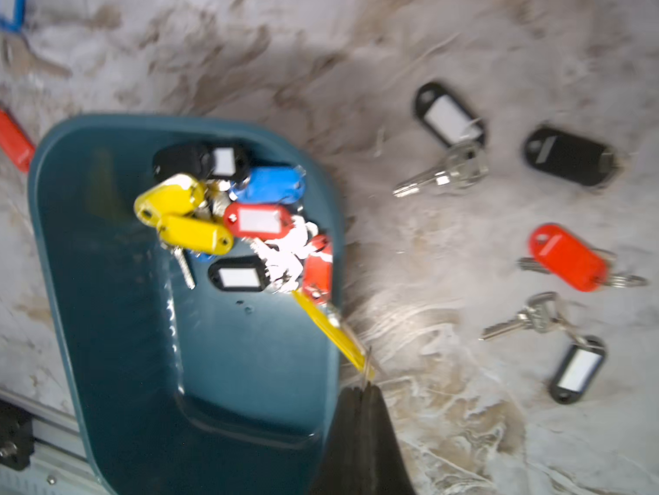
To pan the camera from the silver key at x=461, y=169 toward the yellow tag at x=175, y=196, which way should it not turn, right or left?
Right
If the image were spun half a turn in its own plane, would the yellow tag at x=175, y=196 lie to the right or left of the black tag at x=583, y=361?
Right
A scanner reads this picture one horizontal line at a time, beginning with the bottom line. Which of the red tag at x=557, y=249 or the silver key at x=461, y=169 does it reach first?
The red tag
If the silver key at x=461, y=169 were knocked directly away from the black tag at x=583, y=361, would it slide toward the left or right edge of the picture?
Left
